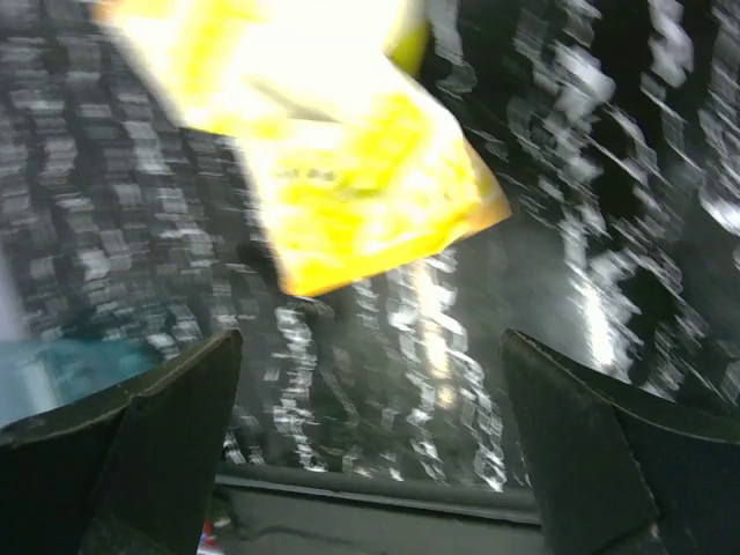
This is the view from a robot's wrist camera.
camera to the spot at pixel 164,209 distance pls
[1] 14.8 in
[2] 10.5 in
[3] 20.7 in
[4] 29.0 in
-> [3] 20.7 in
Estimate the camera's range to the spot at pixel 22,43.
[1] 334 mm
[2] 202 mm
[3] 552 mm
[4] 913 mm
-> [3] 552 mm
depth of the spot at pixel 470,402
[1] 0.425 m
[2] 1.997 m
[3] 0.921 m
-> [1] 0.425 m
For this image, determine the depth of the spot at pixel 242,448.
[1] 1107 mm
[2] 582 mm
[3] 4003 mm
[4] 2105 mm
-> [2] 582 mm
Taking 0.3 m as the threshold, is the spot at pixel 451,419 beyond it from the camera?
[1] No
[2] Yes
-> [2] Yes
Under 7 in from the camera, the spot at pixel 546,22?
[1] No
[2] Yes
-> [1] No
